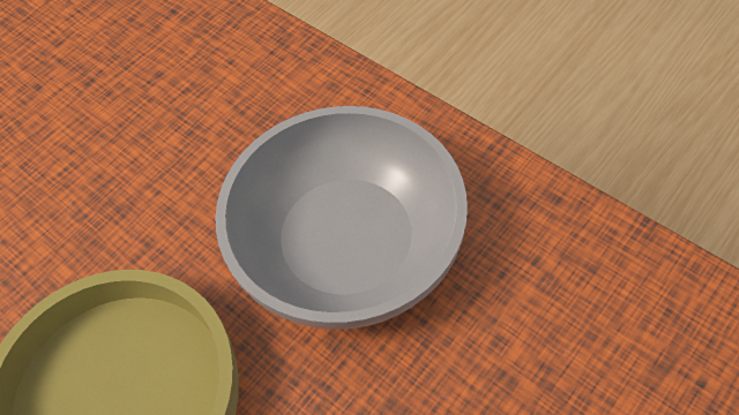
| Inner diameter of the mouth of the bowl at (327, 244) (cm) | 8 |
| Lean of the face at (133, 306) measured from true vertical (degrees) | 90 |
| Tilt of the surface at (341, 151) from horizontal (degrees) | 39 |
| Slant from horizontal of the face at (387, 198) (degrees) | 1 |
